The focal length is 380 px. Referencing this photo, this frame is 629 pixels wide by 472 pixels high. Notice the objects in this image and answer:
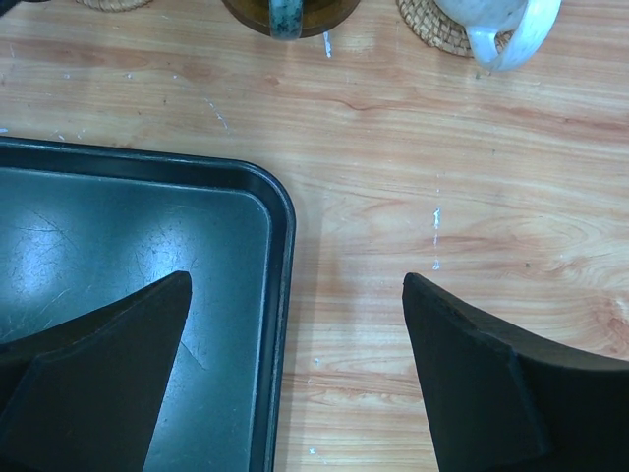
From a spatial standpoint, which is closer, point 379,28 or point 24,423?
point 24,423

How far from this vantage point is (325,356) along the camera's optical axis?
0.250 m

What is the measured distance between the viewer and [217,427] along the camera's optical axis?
0.797 ft

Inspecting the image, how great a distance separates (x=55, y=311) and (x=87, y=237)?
5.0cm

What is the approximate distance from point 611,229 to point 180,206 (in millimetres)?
297

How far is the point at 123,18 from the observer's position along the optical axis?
0.249 meters

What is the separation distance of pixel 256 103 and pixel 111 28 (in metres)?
0.107

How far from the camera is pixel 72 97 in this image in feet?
0.805

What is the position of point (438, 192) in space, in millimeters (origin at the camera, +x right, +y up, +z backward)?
(86, 28, -259)

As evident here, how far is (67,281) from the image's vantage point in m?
0.240

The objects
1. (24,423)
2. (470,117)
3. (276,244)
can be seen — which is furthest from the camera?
(470,117)

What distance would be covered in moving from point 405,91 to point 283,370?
0.203 metres

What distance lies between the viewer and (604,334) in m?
0.263

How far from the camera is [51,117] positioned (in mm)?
244

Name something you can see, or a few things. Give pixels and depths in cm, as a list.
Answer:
- tan coaster [434, 29]: 25.7 cm

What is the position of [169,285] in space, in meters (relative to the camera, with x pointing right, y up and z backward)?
(-0.048, -0.018, -0.130)

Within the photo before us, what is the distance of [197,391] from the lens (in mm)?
243
